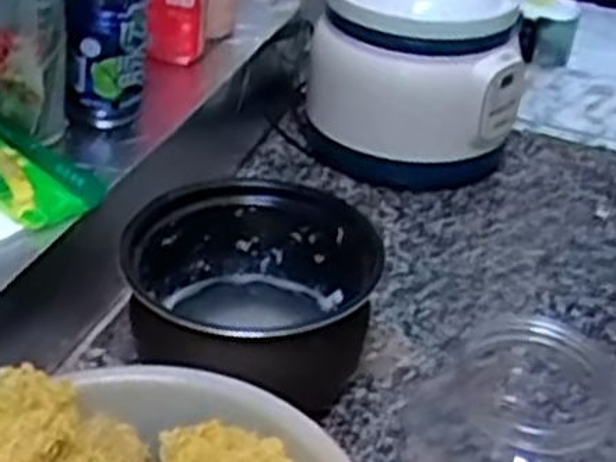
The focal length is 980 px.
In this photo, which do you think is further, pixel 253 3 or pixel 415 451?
pixel 253 3

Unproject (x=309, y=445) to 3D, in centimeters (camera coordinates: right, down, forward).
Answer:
(0.1, 13.4, 62.3)

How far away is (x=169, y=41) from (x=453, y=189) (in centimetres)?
34.6

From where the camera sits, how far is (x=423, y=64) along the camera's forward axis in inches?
38.61

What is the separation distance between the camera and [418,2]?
1.006 metres

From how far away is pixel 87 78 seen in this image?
2.810 ft

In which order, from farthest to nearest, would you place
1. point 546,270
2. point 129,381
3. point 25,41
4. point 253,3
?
point 253,3, point 546,270, point 25,41, point 129,381

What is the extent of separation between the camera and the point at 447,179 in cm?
106.5

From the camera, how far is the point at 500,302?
3.010ft

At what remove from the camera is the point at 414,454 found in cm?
75.2

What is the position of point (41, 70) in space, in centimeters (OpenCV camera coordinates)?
(-20.9, -12.6, 76.7)

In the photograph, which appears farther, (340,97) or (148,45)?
(340,97)

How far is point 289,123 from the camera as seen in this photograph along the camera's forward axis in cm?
111.9

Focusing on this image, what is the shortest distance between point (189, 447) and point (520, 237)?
50.8 cm

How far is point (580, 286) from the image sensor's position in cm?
93.8

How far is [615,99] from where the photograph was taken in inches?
52.01

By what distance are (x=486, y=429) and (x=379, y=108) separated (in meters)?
0.444

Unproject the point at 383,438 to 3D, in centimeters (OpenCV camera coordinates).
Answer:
(5.9, 16.0, 76.6)

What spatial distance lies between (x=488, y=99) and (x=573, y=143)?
215 mm

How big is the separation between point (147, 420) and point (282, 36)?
558 millimetres

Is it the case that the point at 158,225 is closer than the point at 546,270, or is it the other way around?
the point at 158,225

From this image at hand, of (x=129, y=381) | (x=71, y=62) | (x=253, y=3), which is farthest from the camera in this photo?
(x=253, y=3)

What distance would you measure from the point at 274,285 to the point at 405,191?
260 mm
